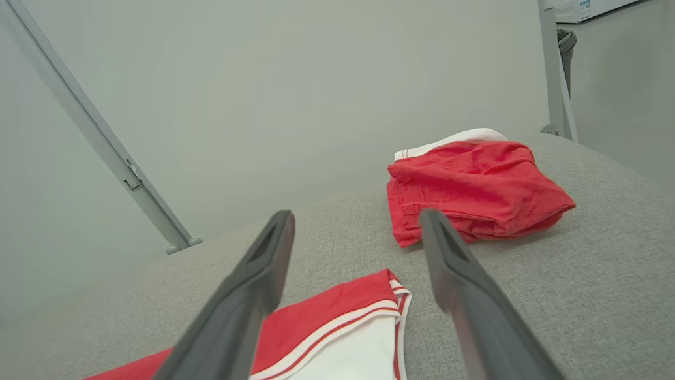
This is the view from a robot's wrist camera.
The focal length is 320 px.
How far is the surface at (x=529, y=120) located from the surface at (x=510, y=215)? Reply in plain English.
The actual distance between the surface at (x=529, y=120) and the surface at (x=510, y=215) is close to 51.6 cm.
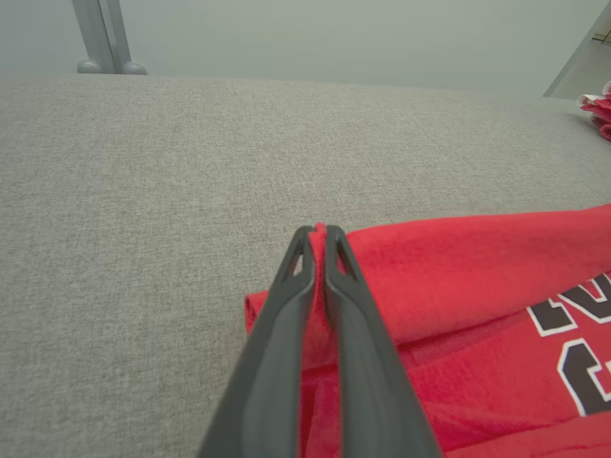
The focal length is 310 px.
How far is the surface at (x=498, y=289) located from the surface at (x=444, y=58)? Reply in plain English.
The actual distance between the surface at (x=498, y=289) and the surface at (x=444, y=58) is close to 63.1 cm.
